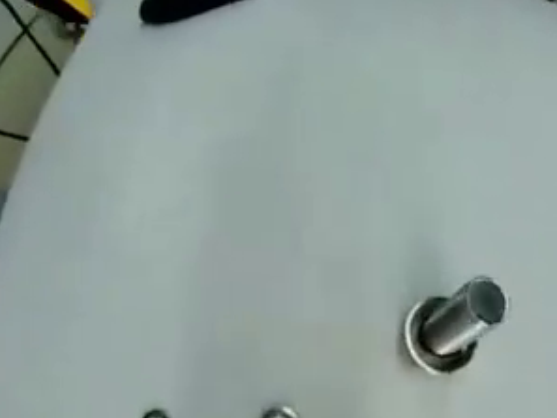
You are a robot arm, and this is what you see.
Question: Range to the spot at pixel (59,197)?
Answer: 23.7 cm or so.

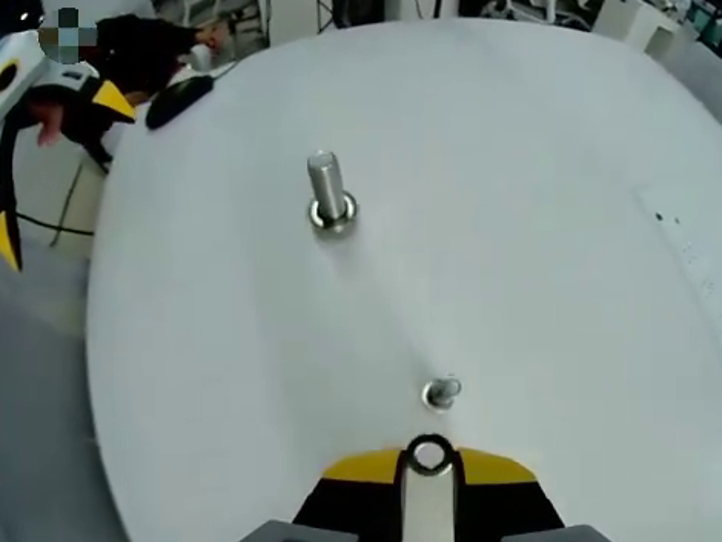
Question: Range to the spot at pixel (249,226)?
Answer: 25.8 cm or so.

